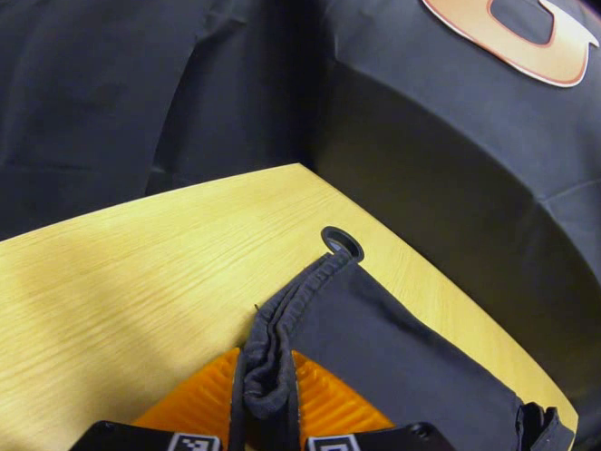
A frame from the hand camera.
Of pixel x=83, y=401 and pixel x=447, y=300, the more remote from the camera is pixel x=447, y=300.
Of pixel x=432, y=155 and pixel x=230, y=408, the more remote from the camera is pixel x=432, y=155.
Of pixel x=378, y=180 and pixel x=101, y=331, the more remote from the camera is pixel x=378, y=180.
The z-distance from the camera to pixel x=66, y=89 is 272 mm.
